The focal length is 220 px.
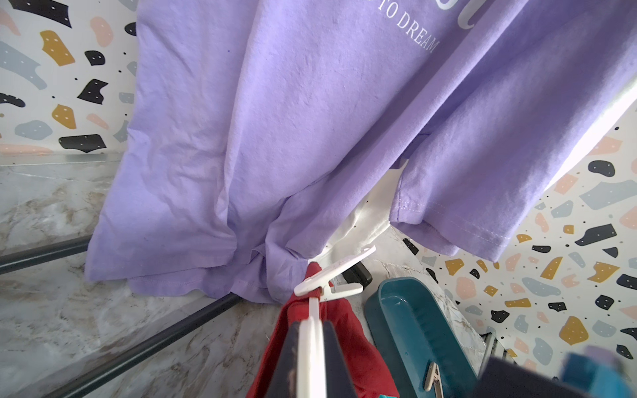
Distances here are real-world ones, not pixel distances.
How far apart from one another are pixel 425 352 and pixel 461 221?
416 millimetres

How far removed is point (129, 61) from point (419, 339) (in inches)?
28.26

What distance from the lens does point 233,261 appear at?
1.248 ft

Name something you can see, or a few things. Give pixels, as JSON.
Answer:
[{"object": "white peg", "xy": [328, 275]}, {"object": "white hanger", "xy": [311, 344]}]

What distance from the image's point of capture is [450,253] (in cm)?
20.9

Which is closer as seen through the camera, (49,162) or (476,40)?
(476,40)

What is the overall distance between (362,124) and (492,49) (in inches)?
4.34

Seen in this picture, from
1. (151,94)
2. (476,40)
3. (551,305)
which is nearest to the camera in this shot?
(476,40)

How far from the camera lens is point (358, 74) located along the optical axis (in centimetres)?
20.0

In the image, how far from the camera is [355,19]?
0.569 feet

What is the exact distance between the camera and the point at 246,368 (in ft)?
1.021

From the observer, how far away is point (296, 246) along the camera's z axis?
0.328 m

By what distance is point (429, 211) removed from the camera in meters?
0.208

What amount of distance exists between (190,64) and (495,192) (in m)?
0.289

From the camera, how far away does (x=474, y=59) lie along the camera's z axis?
6.00 inches

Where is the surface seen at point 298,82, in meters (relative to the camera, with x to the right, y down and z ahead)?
(-0.015, -0.109, 0.208)

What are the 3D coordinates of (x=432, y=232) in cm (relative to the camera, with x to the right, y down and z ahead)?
(11.3, 2.3, 21.4)

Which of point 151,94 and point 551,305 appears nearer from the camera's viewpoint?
point 151,94
